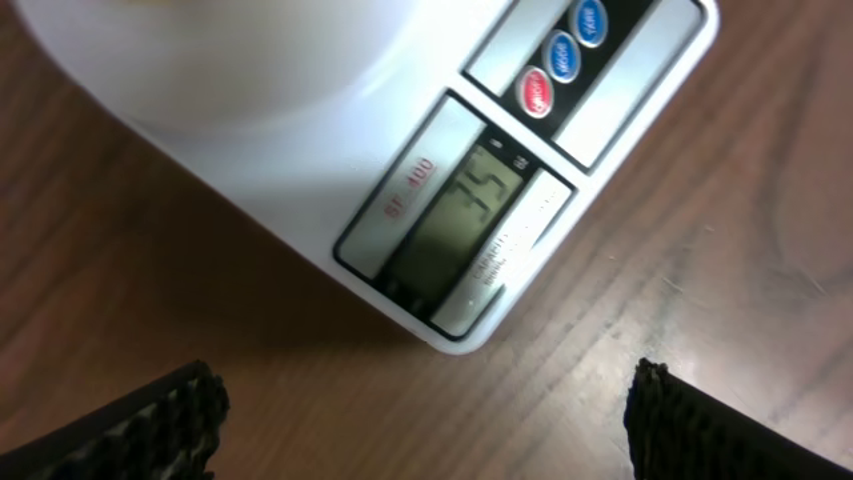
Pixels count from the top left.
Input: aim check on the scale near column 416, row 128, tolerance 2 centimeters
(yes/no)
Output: no
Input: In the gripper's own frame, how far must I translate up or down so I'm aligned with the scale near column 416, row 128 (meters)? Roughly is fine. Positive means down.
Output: -0.04
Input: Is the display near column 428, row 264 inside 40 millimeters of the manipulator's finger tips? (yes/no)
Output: no
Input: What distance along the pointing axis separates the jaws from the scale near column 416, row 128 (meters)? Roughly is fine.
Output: 0.07
